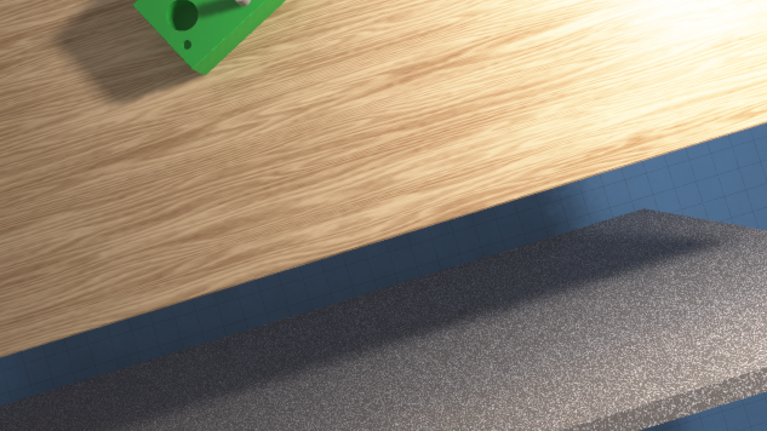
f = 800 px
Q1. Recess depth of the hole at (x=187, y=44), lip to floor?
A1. 0.2 inches

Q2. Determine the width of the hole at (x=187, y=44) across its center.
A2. 0.4 inches

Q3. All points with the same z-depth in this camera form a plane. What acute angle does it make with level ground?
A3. 4°

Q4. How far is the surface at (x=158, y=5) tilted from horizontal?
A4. 0°

